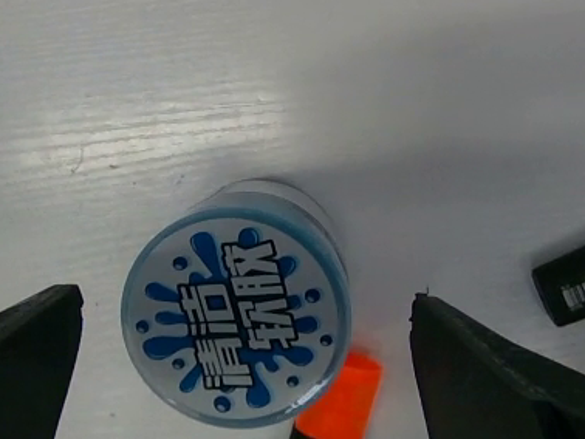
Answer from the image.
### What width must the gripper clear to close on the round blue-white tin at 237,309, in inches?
That'd be about 2.6 inches.

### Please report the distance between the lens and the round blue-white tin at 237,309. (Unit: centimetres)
16.5 centimetres, roughly.

